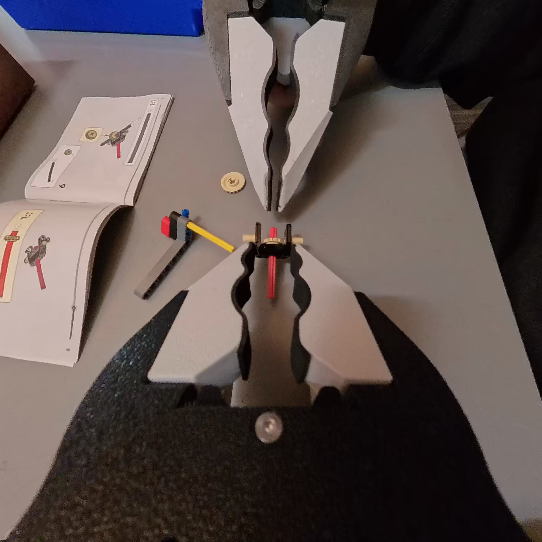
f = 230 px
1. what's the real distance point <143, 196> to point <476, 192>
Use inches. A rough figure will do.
About 11 inches apart.
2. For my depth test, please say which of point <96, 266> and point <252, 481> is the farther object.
Point <96, 266> is the farther one.
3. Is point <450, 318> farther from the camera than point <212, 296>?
Yes.
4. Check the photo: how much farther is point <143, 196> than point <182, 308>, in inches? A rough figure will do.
Roughly 4 inches.
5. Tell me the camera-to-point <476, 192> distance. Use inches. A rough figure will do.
Somewhere near 7 inches.
